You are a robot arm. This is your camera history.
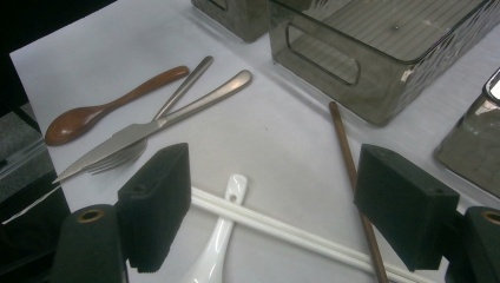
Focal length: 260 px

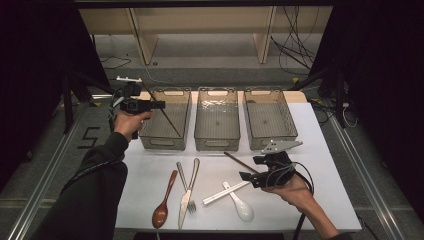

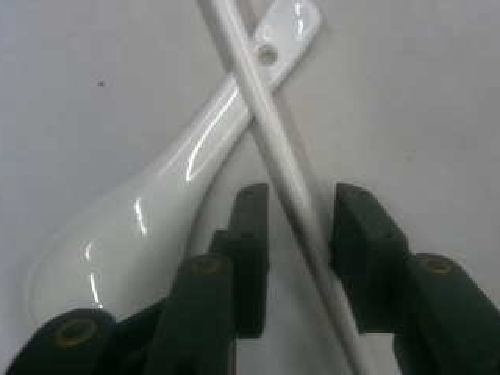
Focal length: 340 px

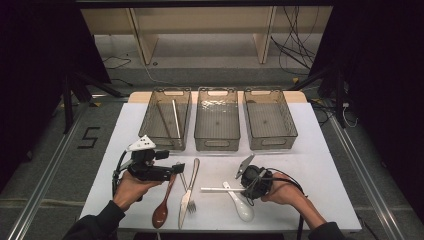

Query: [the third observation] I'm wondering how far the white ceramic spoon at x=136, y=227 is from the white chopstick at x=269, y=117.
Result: 2.1 inches
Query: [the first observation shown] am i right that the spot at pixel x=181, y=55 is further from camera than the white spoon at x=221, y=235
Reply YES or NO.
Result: YES
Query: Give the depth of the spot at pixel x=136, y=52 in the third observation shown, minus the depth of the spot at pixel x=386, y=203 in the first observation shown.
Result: 1.4 inches
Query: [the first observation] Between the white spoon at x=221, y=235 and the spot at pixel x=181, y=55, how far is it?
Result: 9.4 inches
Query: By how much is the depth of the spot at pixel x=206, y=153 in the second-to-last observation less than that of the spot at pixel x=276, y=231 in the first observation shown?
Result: 3.6 inches
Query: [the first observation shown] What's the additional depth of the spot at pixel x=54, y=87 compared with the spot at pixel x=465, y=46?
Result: 4.1 inches
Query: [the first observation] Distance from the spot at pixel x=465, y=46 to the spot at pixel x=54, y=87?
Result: 18.7 inches
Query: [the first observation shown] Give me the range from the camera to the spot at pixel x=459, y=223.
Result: 2.5 inches
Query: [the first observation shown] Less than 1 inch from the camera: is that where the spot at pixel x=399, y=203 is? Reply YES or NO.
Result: NO
